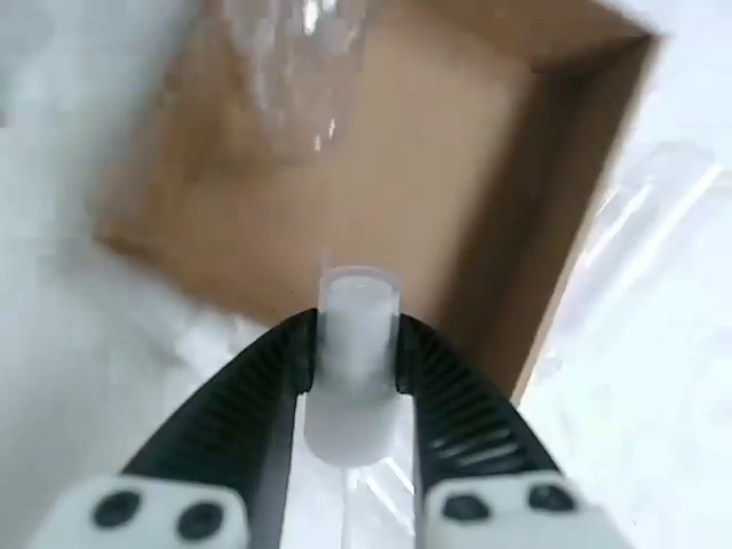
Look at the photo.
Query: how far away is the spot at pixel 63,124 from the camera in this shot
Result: 8 in.
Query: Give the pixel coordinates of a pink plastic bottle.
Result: Not in this picture.
